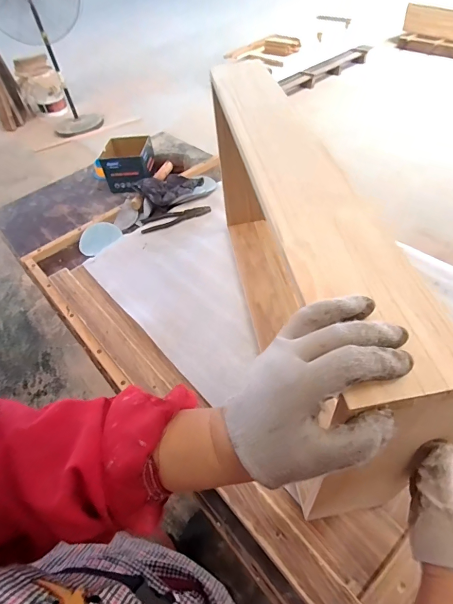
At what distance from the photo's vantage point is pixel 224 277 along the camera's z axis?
2.710ft

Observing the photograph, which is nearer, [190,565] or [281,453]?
[281,453]

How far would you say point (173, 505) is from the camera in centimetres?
127.9

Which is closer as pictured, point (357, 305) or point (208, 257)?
point (357, 305)

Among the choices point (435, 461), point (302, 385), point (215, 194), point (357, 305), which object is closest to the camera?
point (302, 385)

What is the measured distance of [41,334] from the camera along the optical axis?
197.7 centimetres

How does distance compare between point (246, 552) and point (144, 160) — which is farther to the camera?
point (144, 160)

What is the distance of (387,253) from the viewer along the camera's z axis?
0.304 metres

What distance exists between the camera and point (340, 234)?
1.077 ft

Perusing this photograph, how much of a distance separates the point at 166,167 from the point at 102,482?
1107mm

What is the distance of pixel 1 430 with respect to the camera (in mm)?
257

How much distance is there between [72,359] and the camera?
1849mm

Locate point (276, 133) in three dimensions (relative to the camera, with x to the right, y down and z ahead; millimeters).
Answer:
(66, -221, 475)

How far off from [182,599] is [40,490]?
20.3 centimetres

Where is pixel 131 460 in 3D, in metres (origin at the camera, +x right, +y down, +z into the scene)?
(-0.062, 0.104, 0.235)

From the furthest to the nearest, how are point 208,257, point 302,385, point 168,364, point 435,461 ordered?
1. point 208,257
2. point 168,364
3. point 435,461
4. point 302,385

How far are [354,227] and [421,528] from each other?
26.8 centimetres

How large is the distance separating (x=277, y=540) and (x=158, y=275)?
0.579 m

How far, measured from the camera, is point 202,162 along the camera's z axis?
1210 mm

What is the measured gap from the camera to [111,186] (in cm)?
115.6

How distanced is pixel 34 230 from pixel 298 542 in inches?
42.67

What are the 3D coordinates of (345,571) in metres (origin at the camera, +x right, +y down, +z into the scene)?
(0.155, 0.351, 0.465)

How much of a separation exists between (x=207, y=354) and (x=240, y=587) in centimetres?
93.6
